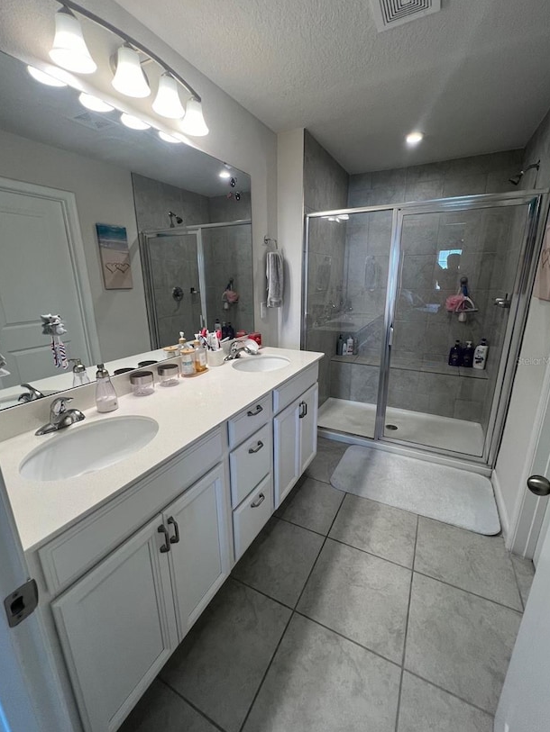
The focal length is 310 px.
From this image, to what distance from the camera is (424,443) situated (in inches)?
103

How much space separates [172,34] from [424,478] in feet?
9.53

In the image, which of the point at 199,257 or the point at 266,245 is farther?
the point at 266,245

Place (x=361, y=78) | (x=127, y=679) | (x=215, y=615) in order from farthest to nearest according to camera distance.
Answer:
(x=361, y=78) → (x=215, y=615) → (x=127, y=679)

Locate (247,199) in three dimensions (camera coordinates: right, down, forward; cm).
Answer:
(-19, -113, 205)

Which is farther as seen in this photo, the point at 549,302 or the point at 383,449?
the point at 383,449

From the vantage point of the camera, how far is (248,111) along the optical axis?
198cm

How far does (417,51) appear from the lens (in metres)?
1.48

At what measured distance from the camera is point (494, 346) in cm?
260

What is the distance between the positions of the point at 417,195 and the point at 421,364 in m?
1.60

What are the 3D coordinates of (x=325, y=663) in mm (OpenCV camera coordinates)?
(186, 1108, 1165)

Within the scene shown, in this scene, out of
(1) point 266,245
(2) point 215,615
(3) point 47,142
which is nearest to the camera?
(3) point 47,142

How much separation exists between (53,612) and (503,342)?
2.71m

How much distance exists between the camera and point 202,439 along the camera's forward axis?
1059 millimetres

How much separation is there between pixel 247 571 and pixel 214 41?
254 cm

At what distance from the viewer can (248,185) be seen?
2.04 m

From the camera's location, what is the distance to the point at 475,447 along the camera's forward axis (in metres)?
2.56

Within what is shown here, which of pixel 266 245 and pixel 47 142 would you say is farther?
pixel 266 245

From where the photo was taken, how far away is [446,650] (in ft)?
3.95

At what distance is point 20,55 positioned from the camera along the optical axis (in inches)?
38.5

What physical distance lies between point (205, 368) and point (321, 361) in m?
1.51

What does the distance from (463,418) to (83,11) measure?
140 inches

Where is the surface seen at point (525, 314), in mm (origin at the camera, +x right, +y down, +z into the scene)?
(1599, -331, 1962)
